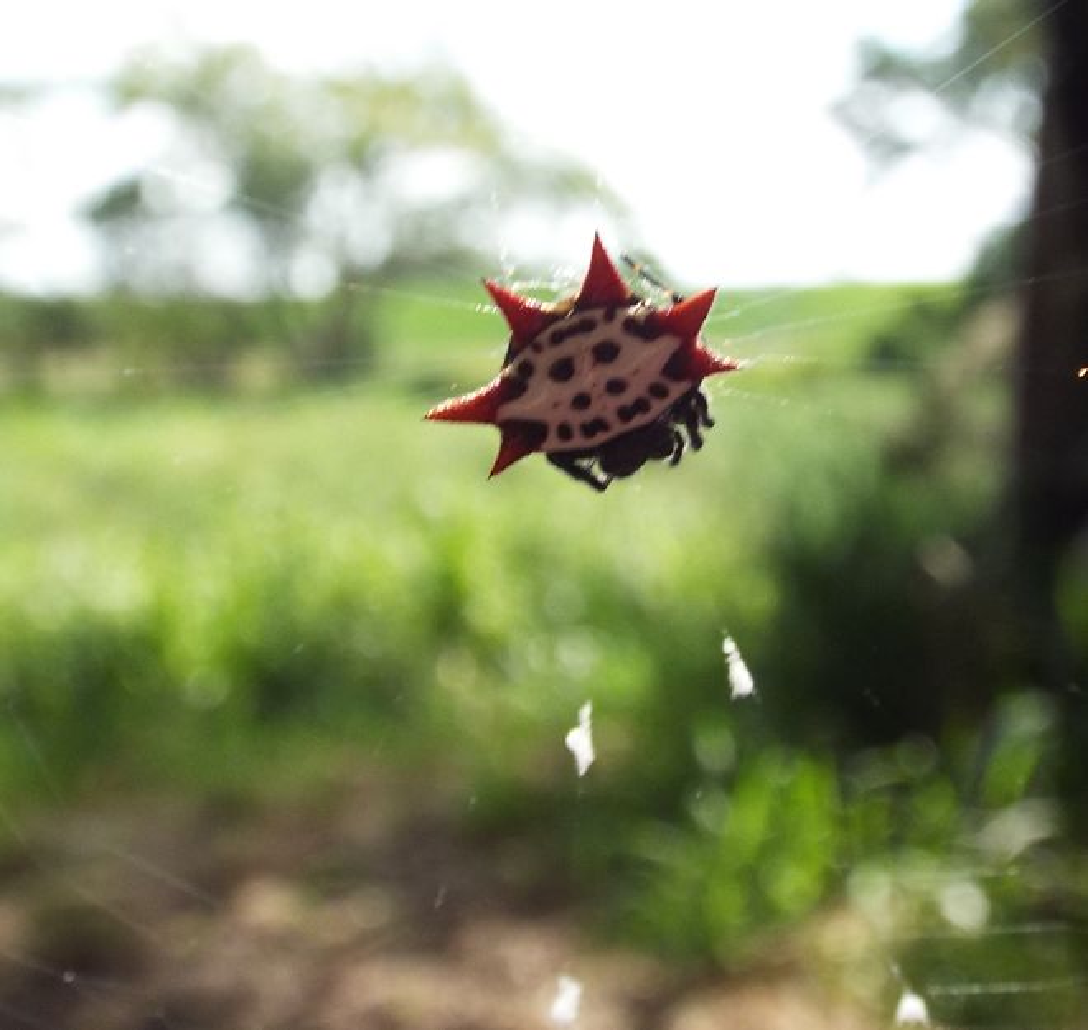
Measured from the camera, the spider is 8 centimeters away.
